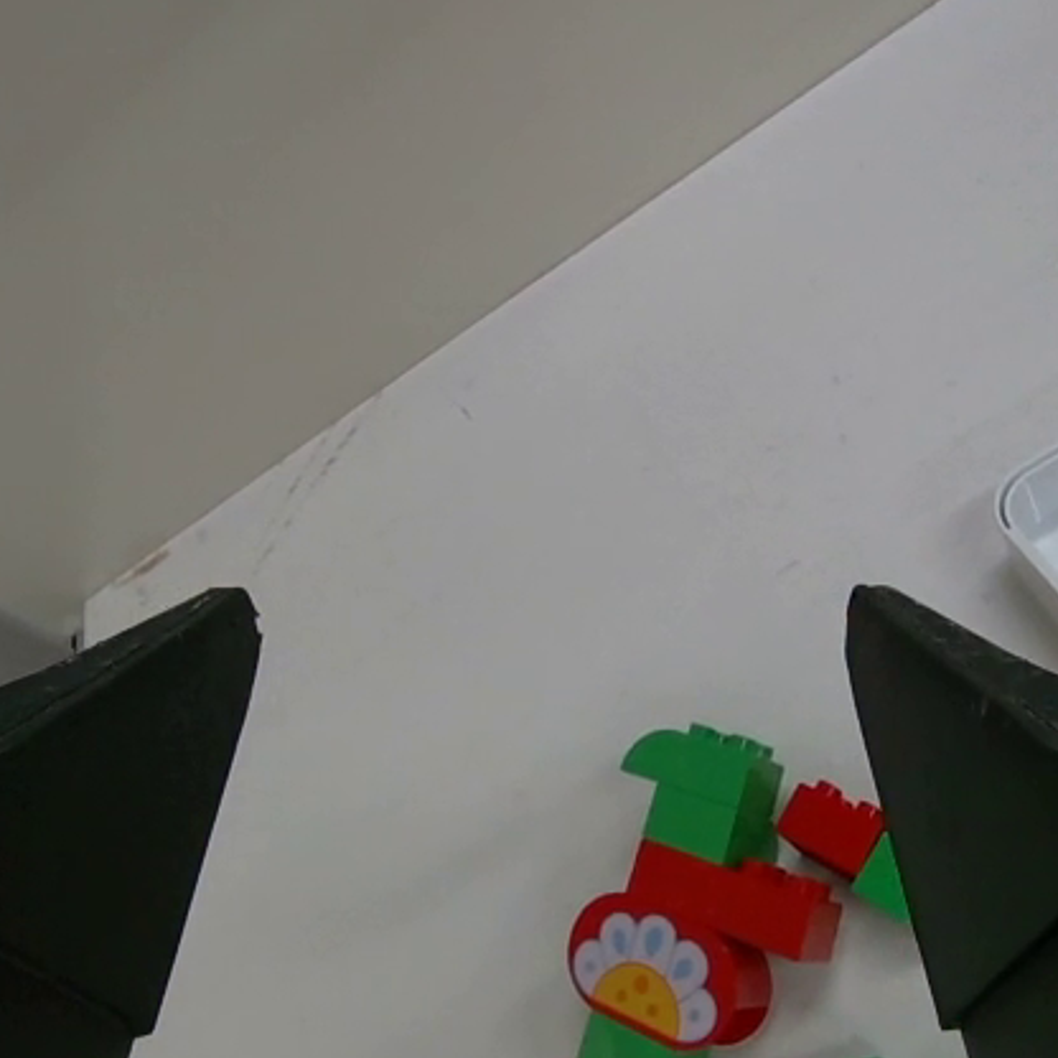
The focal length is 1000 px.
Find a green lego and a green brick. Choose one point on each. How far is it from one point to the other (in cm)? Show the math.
Green lego: at (616, 1056), depth ≈ 31.7 cm
Green brick: at (718, 766), depth ≈ 33.7 cm
Offset in the image plane ≈ 9.5 cm
Depth offset = 33.7 − 31.7 = 2.0 cm
Total distance = √(offset in the image plane² + depth offset²) = √(9.5² + 2.0²) = 9.7 cm
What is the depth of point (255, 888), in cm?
46.4
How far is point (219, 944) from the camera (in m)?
0.46
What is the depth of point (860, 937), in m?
0.34
